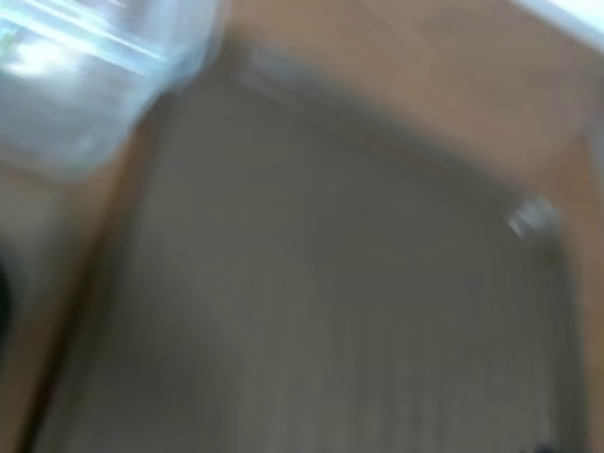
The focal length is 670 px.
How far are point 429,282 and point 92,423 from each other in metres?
0.22

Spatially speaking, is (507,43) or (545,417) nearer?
(545,417)

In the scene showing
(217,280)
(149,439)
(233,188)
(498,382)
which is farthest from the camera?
(498,382)

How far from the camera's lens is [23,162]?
0.29m

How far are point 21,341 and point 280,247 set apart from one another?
14.6cm

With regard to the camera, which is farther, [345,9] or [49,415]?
[345,9]

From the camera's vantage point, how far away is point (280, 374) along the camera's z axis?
1.051 feet

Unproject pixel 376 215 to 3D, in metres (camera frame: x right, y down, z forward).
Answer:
(0.042, -0.006, 0.407)

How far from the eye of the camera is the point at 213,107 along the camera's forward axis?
14.73 inches

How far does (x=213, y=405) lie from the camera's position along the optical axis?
0.29m

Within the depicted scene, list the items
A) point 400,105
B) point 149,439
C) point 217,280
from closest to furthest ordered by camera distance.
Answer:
point 149,439
point 217,280
point 400,105

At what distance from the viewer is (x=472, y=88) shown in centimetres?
53.2

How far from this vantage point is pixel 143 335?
28.8 centimetres

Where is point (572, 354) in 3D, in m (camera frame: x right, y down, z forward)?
(0.169, 0.082, 0.451)

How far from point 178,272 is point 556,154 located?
356 mm

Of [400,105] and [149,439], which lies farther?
[400,105]

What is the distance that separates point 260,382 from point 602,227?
343 mm

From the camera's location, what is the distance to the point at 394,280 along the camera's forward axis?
39.2 centimetres

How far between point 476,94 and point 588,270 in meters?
0.15

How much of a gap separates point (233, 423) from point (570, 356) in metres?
0.25

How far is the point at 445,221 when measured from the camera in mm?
440

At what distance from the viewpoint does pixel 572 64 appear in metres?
0.64

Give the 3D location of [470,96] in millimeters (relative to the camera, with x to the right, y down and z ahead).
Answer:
(123, -97, 526)
